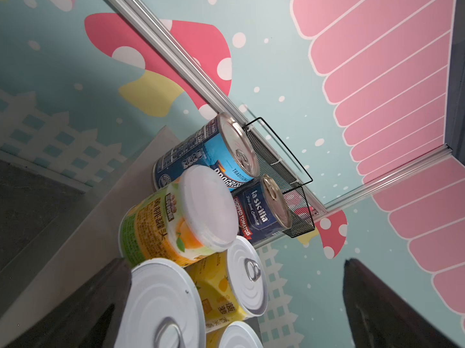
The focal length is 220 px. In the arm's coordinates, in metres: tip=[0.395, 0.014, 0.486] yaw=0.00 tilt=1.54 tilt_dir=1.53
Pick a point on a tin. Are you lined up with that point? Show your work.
Tin: pixel (220, 148)
Where the gripper would land, going straight down: (130, 324)
Error right in the picture ≈ 0.010 m
Error up in the picture ≈ 0.142 m
Picture right, in the arm's axes = (cos(yaw), sin(yaw)) = (cos(0.00), sin(0.00)) = (1.000, 0.000)
Picture up, in the arm's axes = (-sin(yaw), cos(yaw)) = (0.000, 1.000)
Move = error right · picture right + error up · picture up = 0.010 · (1.000, 0.000) + 0.142 · (0.000, 1.000) = (0.010, 0.142) m
New position = tip + move = (0.395, 0.014) + (0.010, 0.142) = (0.405, 0.156) m
Distance to move = √(0.010² + 0.142²) = 0.142 m
Lined up (within 0.02 m)? 0.142 ≥ 0.02, so no
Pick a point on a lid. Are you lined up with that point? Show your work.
Lid: pixel (211, 217)
Where the gripper would land, going straight down: (130, 324)
Error right in the picture ≈ 0.025 m
Error up in the picture ≈ 0.073 m
Picture right, in the arm's axes = (cos(yaw), sin(yaw)) = (cos(0.00), sin(0.00)) = (1.000, 0.000)
Picture up, in the arm's axes = (-sin(yaw), cos(yaw)) = (0.000, 1.000)
Move = error right · picture right + error up · picture up = 0.025 · (1.000, 0.000) + 0.073 · (0.000, 1.000) = (0.025, 0.073) m
New position = tip + move = (0.395, 0.014) + (0.025, 0.073) = (0.420, 0.087) m
Distance to move = √(0.025² + 0.073²) = 0.077 m
Lined up (within 0.02 m)? 0.077 ≥ 0.02, so no
